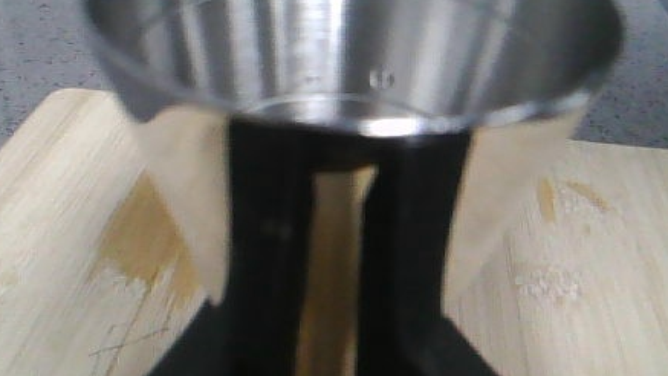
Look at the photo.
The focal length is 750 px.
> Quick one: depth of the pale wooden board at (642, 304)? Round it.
22 centimeters, roughly.
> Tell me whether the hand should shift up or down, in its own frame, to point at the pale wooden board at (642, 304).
It's down in the gripper's frame.
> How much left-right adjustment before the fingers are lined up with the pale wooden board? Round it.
Estimate: 9 centimeters to the right.
